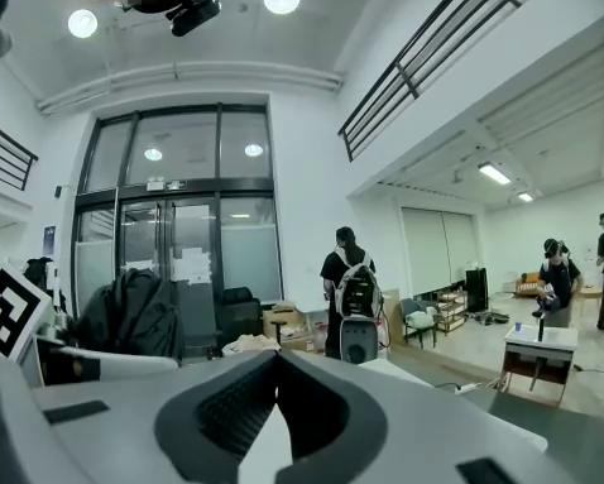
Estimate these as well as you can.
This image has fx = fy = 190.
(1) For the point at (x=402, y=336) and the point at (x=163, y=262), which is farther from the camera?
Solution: point at (x=402, y=336)
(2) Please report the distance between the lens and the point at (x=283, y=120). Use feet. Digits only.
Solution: 10
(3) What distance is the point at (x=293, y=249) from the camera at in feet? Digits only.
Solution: 9
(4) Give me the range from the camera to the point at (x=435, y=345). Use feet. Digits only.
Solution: 8
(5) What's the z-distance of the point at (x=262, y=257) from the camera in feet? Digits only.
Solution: 9
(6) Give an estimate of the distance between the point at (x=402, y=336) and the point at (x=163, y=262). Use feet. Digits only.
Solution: 13
